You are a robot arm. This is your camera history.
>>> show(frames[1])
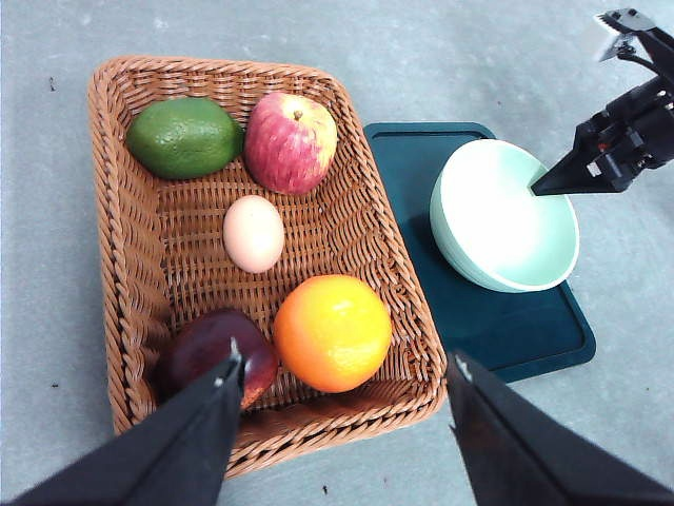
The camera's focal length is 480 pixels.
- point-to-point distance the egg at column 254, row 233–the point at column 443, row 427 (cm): 20.3
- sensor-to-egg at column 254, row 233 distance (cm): 33.6
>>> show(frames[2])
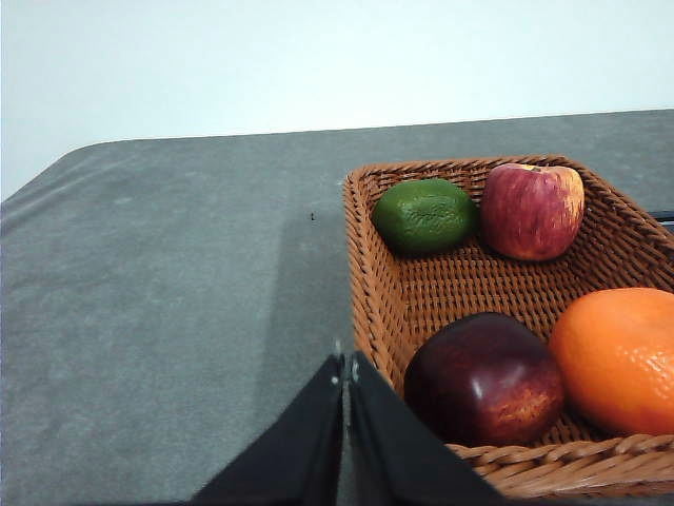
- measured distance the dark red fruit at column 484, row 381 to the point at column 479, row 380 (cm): 0.2
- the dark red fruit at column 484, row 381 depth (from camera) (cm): 19.7
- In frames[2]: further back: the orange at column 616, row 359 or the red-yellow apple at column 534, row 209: red-yellow apple
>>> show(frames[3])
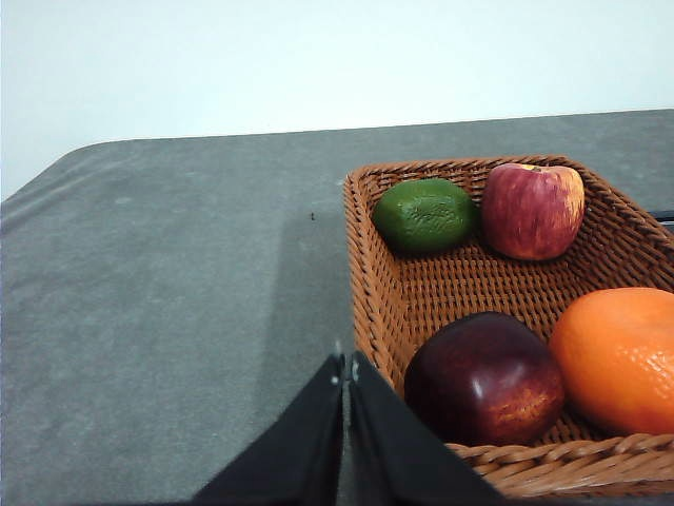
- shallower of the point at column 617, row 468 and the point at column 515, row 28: point at column 617, row 468
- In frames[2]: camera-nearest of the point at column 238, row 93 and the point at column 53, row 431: point at column 53, row 431
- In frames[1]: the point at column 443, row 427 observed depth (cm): 36.4
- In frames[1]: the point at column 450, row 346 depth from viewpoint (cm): 39.4
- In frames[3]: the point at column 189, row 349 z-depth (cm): 32.1
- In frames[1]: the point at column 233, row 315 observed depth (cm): 28.4
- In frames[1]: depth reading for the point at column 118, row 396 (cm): 24.9
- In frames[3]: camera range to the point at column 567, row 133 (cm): 66.0
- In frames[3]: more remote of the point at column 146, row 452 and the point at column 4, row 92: point at column 4, row 92
